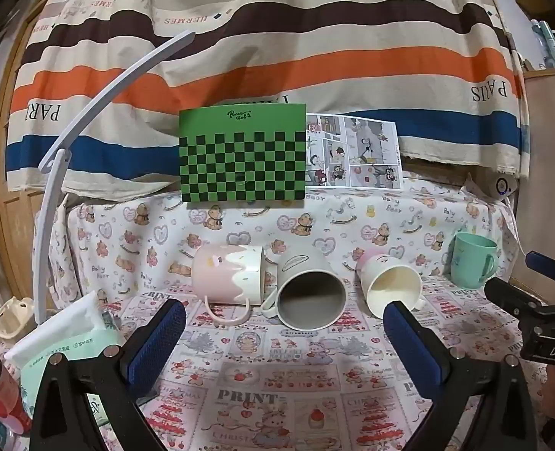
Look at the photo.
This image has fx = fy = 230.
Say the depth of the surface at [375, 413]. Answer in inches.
5.4
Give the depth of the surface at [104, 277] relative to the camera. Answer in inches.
14.3
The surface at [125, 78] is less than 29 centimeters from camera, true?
yes
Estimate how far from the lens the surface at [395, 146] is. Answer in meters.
0.441
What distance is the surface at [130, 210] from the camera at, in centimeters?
33.7
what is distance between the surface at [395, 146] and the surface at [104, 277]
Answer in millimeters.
662
